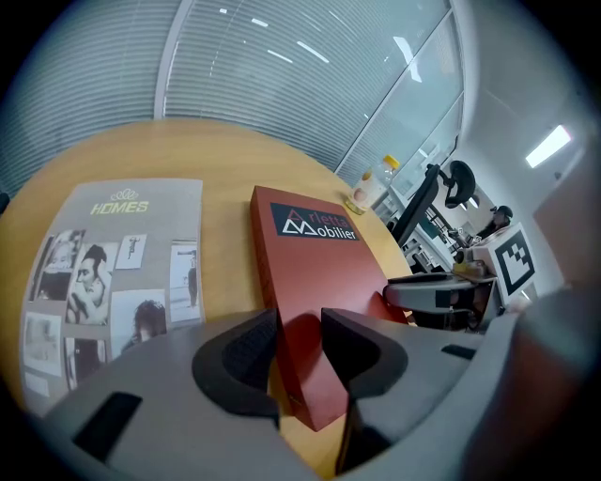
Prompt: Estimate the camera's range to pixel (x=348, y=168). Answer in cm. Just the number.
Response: 106.8

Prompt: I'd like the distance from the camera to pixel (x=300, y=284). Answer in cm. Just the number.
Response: 11.9

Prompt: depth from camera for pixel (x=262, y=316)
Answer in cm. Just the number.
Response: 8.7

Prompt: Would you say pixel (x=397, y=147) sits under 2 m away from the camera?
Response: yes

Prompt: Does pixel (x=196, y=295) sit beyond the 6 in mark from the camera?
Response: no

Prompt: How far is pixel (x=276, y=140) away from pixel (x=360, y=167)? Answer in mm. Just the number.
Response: 909

